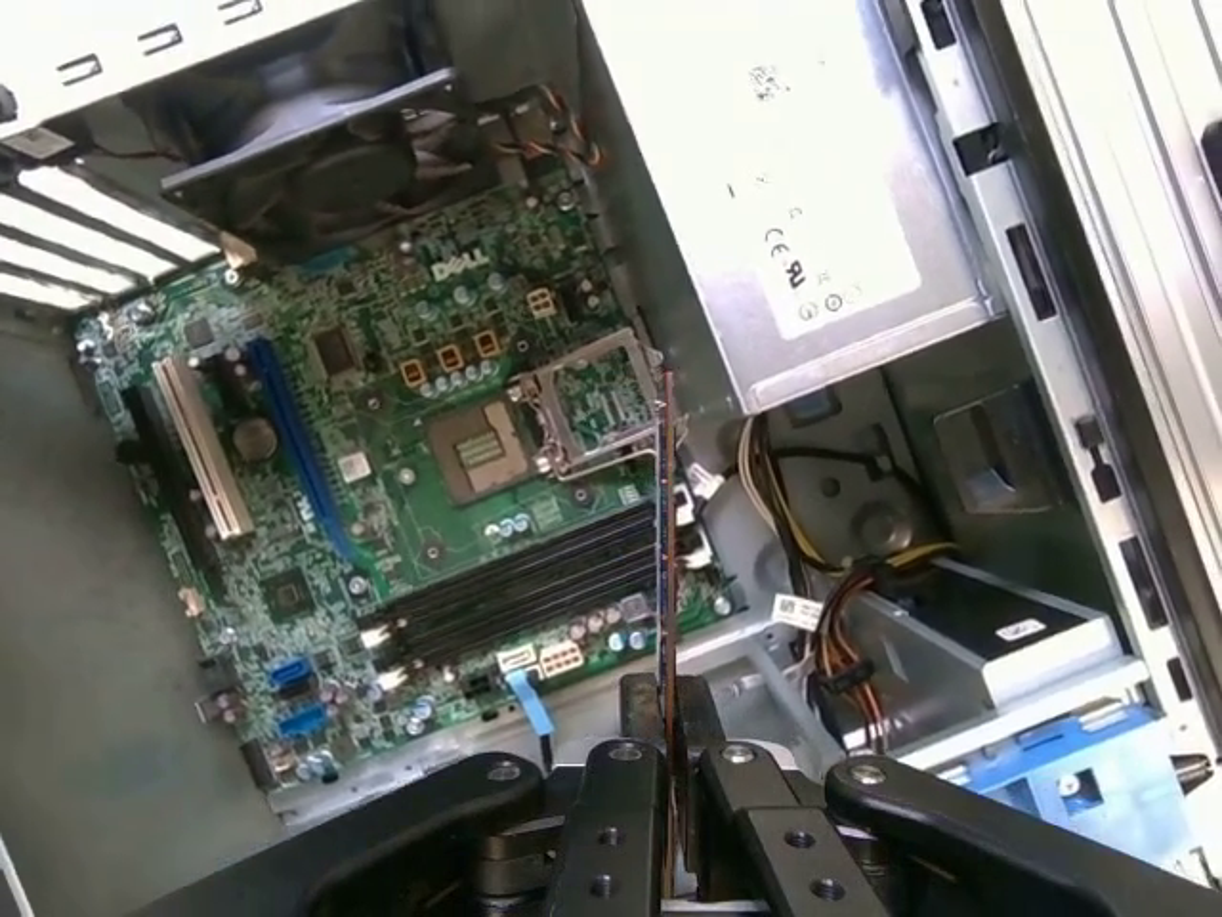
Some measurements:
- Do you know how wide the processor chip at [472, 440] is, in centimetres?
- 4.0 centimetres
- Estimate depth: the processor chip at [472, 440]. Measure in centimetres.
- 35.4 centimetres
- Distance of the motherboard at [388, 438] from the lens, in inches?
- 14.0 inches
